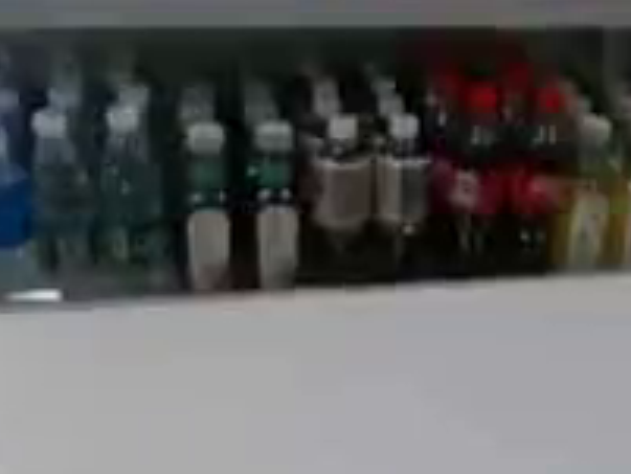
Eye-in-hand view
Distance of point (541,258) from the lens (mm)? around 1213 mm
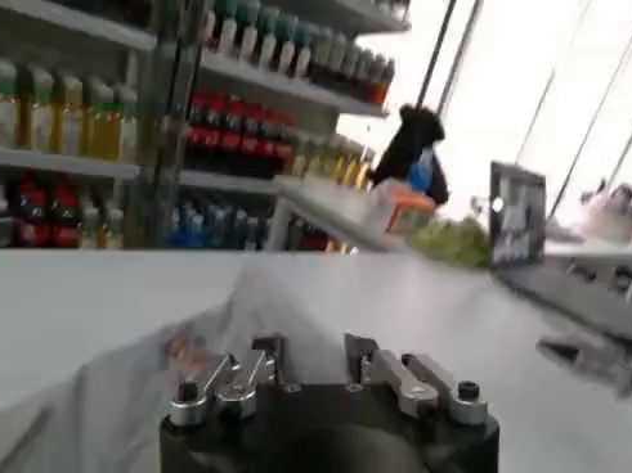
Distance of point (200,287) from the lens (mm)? around 492 mm
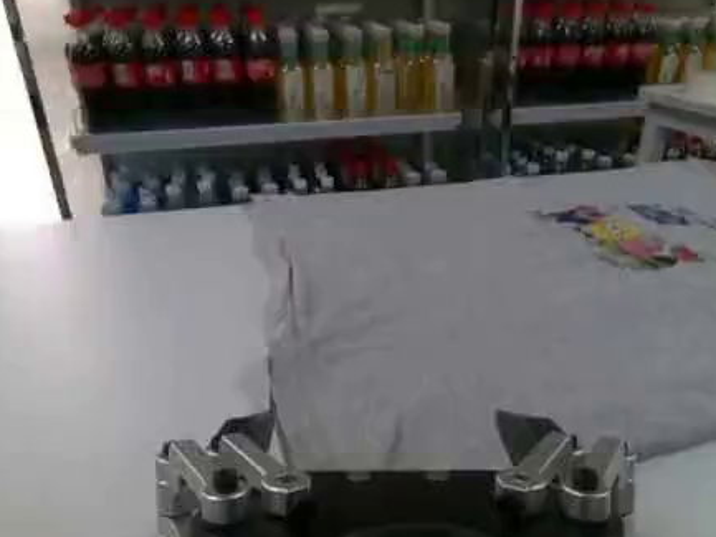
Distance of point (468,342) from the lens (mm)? around 325 mm
